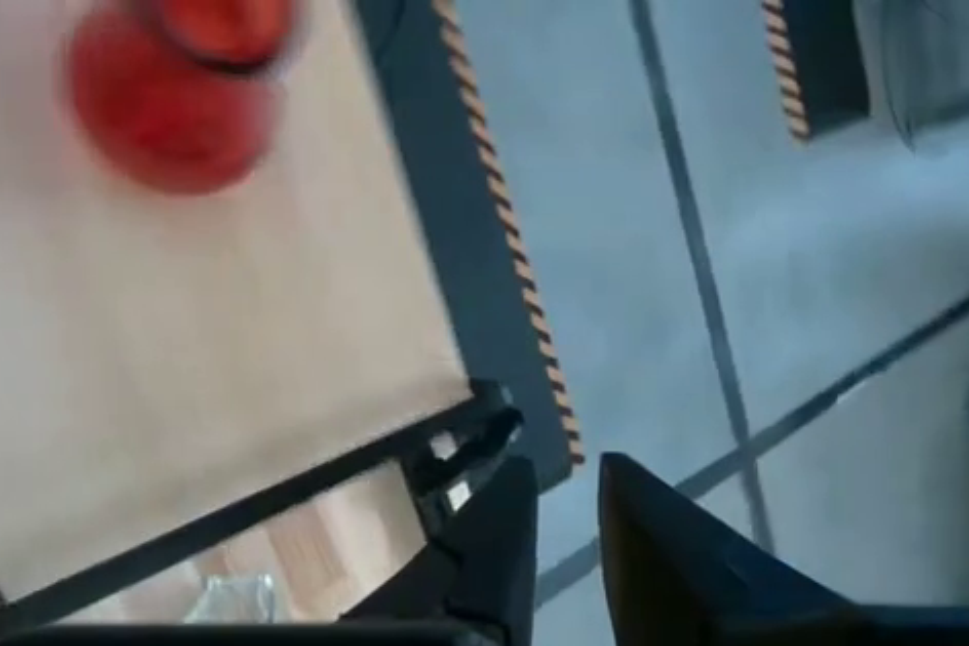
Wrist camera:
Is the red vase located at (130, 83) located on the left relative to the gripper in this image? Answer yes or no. yes
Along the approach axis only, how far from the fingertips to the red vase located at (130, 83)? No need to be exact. 12 cm ahead.
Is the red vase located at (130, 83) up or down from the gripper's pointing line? It's up.
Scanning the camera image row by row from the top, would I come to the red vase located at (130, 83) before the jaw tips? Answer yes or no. Yes.
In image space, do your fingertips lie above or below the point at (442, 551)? The fingertips appear above the point at (442, 551) in the photo.
